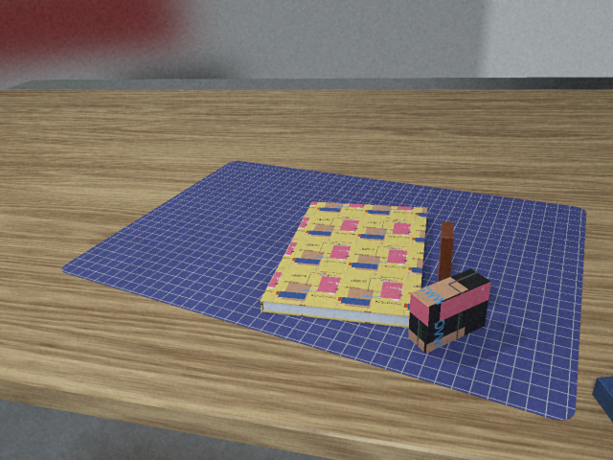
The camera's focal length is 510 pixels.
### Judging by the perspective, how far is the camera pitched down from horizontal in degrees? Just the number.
29

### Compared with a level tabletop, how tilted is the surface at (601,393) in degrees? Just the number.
89

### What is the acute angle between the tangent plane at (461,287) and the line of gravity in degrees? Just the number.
89

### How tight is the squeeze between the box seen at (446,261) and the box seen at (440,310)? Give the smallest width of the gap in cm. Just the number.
3.0

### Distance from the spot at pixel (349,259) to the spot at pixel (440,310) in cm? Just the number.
15.0

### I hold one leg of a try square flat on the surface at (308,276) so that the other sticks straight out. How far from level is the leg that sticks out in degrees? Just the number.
90

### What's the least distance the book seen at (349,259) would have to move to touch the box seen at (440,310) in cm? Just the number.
0.6

